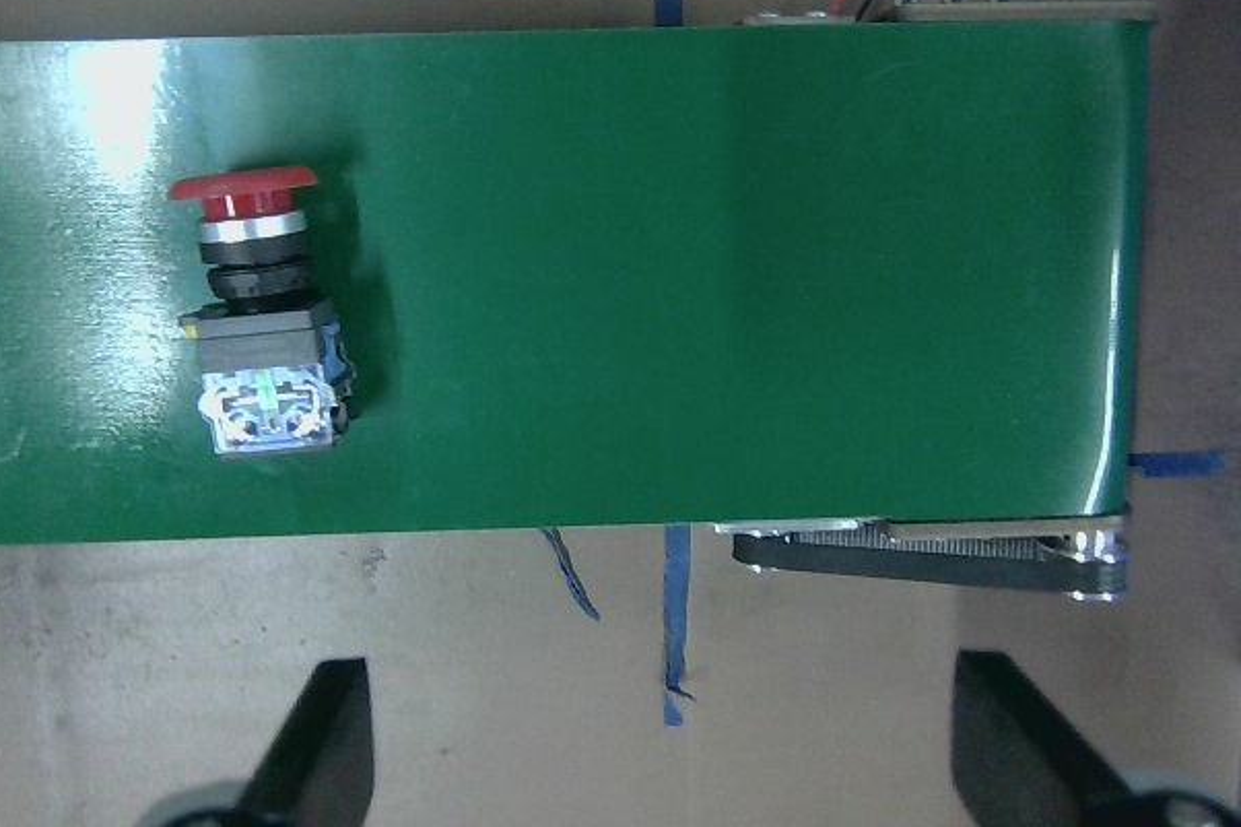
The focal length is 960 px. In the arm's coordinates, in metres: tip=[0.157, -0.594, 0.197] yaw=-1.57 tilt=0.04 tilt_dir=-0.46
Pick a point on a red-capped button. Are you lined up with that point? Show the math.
Red-capped button: pixel (240, 192)
Going straight down, the gripper lands at: (618, 484)
Gap right in the image ≈ -0.105 m
Gap up in the image ≈ 0.090 m
Image right, in the arm's axes = (cos(yaw), sin(yaw)) = (cos(-1.57), sin(-1.57)) = (0.001, -1.000)
Image up, in the arm's axes = (-sin(yaw), cos(yaw)) = (1.000, 0.001)
Move = gap right * image right + gap up * image up = -0.105 * (0.001, -1.000) + 0.090 * (1.000, 0.001) = (0.090, 0.105) m
Target = tip + move = (0.157, -0.594) + (0.090, 0.105) = (0.247, -0.489) m
Distance to move = sqrt(0.090^2 + 0.105^2) = 0.138 m
Lined up (within 0.02 m)? 0.138 >= 0.02, so no
